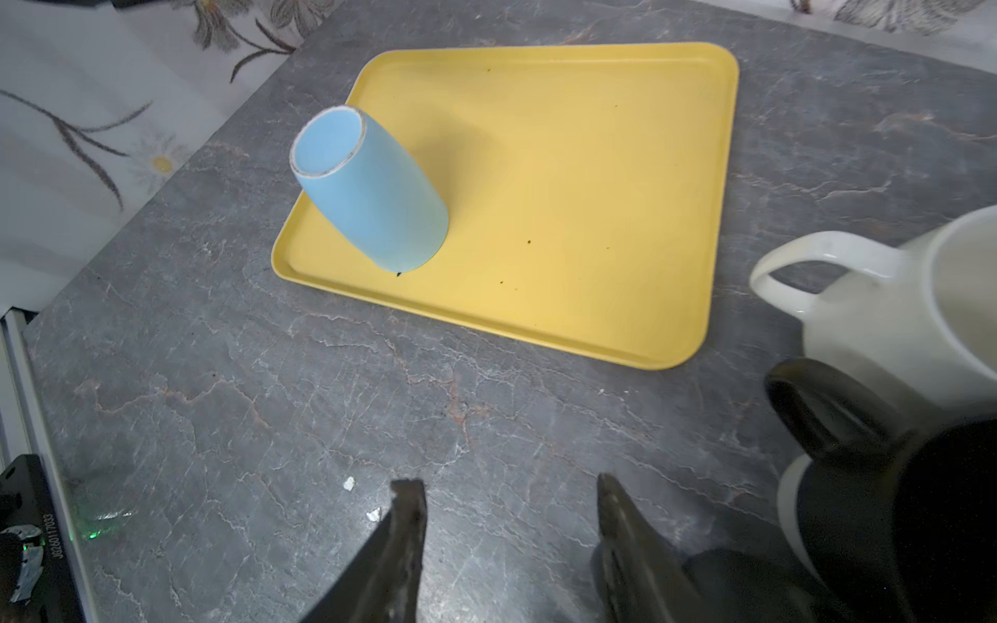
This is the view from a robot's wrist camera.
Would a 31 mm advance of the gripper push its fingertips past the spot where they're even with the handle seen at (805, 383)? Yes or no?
no

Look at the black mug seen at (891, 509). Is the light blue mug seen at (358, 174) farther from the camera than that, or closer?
farther

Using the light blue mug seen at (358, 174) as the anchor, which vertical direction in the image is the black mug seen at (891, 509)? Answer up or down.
down

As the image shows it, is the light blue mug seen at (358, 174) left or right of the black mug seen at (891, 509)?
left

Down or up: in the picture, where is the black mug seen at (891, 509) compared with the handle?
down

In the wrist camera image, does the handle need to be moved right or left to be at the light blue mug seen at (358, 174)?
left

